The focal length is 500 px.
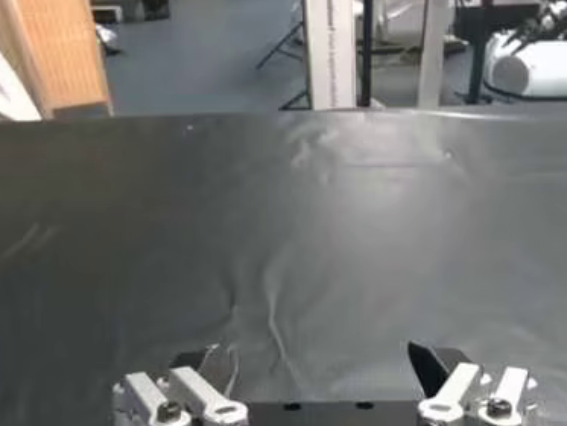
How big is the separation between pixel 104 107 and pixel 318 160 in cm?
253.3

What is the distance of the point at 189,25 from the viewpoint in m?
4.432

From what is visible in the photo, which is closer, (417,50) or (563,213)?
(563,213)

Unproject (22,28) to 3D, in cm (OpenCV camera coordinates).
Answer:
(-107.2, -75.6, 209.9)

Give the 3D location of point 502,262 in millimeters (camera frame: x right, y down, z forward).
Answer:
(156, 35, 350)

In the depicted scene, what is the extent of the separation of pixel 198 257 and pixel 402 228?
0.159m

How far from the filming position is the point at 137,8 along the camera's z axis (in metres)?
4.689

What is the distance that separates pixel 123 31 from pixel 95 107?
197.8 cm

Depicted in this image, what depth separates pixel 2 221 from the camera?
443 millimetres

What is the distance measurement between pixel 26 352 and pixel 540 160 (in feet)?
1.480

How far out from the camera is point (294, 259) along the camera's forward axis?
1.212 ft

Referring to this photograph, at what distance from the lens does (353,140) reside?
52.5 centimetres

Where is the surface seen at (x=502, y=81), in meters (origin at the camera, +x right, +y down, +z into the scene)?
(1.131, -0.677, 2.584)

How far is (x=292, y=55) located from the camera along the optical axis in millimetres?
3543

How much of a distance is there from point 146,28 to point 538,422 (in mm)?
4753

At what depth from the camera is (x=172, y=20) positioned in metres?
4.639

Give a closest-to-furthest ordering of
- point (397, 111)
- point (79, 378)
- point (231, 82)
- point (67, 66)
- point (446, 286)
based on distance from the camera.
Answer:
point (79, 378), point (446, 286), point (397, 111), point (67, 66), point (231, 82)

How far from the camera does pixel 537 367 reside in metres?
0.273

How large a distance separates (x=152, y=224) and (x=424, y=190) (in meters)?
0.235

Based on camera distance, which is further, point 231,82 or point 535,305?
point 231,82

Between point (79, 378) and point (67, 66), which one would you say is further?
point (67, 66)

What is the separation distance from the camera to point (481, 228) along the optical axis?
0.384m

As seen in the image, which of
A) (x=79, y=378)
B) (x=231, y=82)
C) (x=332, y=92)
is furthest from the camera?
(x=231, y=82)
